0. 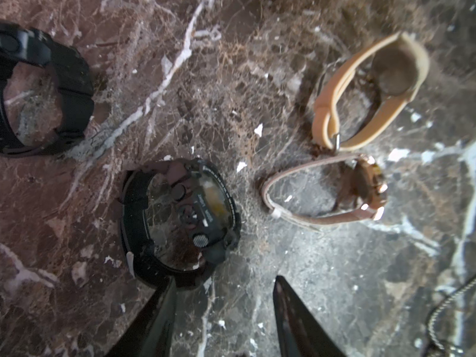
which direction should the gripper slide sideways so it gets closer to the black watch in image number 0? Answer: Left.
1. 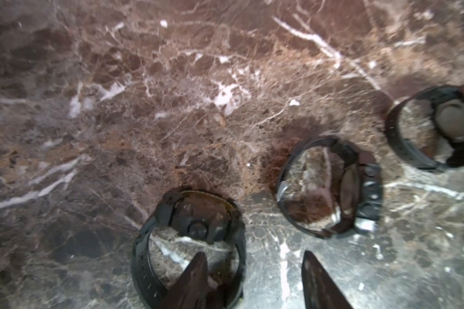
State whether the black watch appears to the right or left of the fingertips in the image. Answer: Right.
